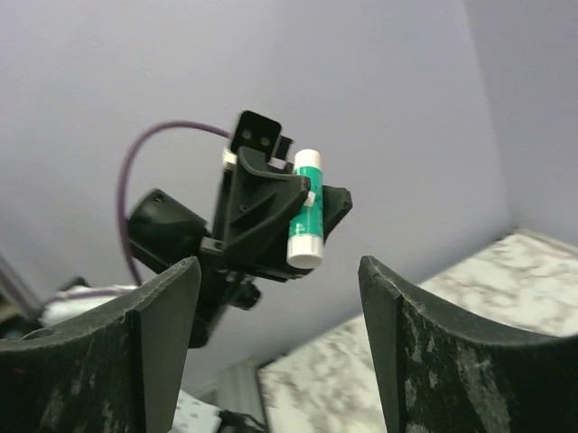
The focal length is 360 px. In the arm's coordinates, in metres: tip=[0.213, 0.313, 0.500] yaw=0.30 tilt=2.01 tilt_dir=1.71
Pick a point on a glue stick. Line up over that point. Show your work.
Glue stick: pixel (305, 227)
Where the gripper would land: below the picture
Error right in the picture ≈ 0.010 m
Error up in the picture ≈ 0.052 m
Picture right, in the arm's axes = (cos(yaw), sin(yaw)) = (cos(0.30), sin(0.30)) = (0.955, 0.296)
Picture up, in the arm's axes = (-sin(yaw), cos(yaw)) = (-0.296, 0.955)
Move = error right · picture right + error up · picture up = 0.010 · (0.955, 0.296) + 0.052 · (-0.296, 0.955) = (-0.006, 0.053) m
Target = tip + move = (0.213, 0.313) + (-0.006, 0.053) = (0.207, 0.366) m
Length of the move = √((-0.006)² + 0.053²) = 0.053 m
Lined up before the move (within 0.02 m)? 0.053 ≥ 0.02, so no
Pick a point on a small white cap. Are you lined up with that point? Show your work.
Small white cap: pixel (303, 247)
Where the gripper would land: below the picture
Error right in the picture ≈ 0.006 m
Error up in the picture ≈ 0.044 m
Picture right, in the arm's axes = (cos(yaw), sin(yaw)) = (cos(0.30), sin(0.30)) = (0.955, 0.296)
Picture up, in the arm's axes = (-sin(yaw), cos(yaw)) = (-0.296, 0.955)
Move = error right · picture right + error up · picture up = 0.006 · (0.955, 0.296) + 0.044 · (-0.296, 0.955) = (-0.007, 0.044) m
Target = tip + move = (0.213, 0.313) + (-0.007, 0.044) = (0.206, 0.357) m
Length of the move = √((-0.007)² + 0.044²) = 0.045 m
Lined up (within 0.02 m)? 0.045 ≥ 0.02, so no
